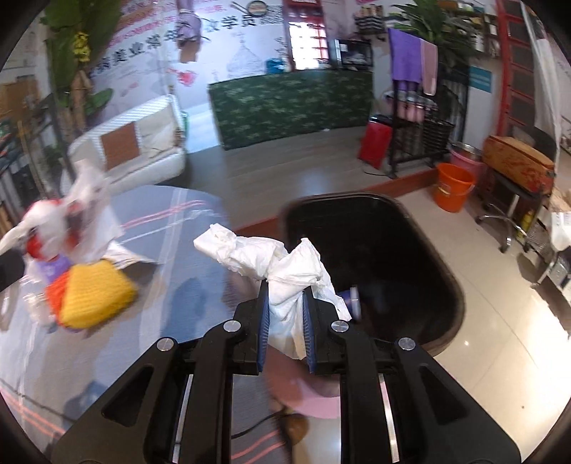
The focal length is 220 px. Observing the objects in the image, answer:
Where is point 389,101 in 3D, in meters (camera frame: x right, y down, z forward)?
(0.661, -0.845, 1.128)

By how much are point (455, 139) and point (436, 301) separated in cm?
195.4

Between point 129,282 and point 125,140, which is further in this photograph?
point 125,140

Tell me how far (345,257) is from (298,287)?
0.359 metres

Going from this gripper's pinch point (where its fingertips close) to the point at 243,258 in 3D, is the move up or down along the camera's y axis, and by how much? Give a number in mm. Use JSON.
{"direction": "up", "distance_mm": 24}

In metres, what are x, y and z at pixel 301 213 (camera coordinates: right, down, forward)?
(0.024, -0.030, 0.369)

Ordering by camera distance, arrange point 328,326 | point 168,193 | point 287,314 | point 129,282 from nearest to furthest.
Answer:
point 328,326
point 287,314
point 129,282
point 168,193

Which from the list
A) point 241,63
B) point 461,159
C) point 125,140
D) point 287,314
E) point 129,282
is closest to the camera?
point 287,314

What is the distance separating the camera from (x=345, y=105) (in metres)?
2.102

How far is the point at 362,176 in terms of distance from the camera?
4.349 feet

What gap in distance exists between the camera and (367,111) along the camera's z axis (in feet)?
7.254

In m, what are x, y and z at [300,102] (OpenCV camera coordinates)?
(0.140, -1.310, 1.963)

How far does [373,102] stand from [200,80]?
2.006 metres

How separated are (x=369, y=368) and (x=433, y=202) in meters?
1.572

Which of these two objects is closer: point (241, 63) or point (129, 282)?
point (129, 282)

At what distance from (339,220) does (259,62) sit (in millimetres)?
2440

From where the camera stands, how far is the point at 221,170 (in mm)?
1671

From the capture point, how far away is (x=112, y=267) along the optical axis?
18.4 centimetres

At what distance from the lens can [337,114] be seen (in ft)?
7.030

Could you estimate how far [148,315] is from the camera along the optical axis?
168 mm

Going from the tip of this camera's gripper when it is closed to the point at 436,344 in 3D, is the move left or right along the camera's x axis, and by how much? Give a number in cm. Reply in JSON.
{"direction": "right", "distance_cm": 13.6}

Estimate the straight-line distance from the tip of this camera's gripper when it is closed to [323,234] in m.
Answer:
0.283

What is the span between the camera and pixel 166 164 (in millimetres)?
1156

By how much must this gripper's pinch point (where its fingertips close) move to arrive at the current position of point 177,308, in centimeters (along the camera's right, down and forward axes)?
(-10.0, 3.3, 4.3)

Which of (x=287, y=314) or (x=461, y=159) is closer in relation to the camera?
(x=287, y=314)

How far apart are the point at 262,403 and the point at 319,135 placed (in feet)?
7.420

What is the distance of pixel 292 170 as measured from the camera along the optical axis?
1497mm
